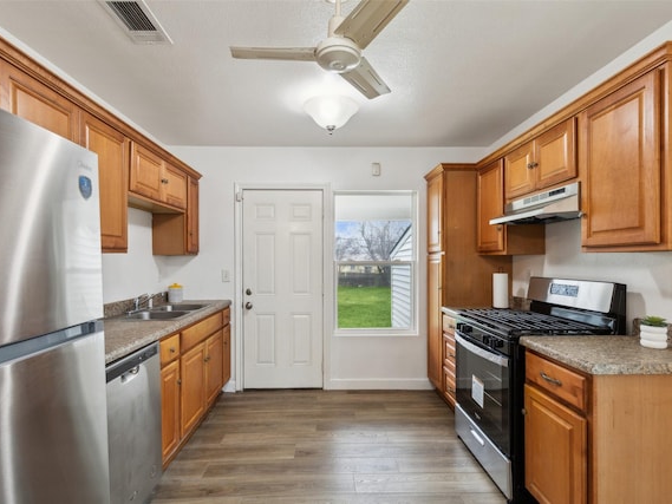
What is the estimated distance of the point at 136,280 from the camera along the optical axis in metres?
2.99

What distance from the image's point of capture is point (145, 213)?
3141 mm

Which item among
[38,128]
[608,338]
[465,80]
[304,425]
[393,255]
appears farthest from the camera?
[393,255]

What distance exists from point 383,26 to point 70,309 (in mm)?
1418

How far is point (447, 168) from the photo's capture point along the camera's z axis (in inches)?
124

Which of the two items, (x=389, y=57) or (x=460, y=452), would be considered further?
(x=460, y=452)

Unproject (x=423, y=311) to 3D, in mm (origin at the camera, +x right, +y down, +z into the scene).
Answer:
(901, 611, 3607)

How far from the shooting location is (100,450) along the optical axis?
3.92 ft

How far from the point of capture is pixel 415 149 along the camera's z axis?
3628 millimetres

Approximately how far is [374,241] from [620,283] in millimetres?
2122

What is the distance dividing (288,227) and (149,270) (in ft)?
4.52

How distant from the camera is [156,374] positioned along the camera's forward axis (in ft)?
6.37

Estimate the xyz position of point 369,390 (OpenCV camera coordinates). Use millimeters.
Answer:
(336, 1417, 3571)

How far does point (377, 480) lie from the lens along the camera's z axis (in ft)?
7.03

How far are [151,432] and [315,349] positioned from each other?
6.24 feet

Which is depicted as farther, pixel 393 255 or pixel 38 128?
pixel 393 255

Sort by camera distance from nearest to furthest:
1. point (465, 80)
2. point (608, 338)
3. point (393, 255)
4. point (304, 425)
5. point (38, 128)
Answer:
point (38, 128) < point (608, 338) < point (465, 80) < point (304, 425) < point (393, 255)

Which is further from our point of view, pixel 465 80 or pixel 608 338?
pixel 465 80

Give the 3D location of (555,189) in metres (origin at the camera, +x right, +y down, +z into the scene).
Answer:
(1.30, -0.37, 2.08)

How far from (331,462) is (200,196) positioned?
2.72 metres

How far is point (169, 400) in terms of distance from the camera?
85.8 inches

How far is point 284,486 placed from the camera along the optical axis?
6.85 feet

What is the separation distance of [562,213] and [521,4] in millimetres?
1105
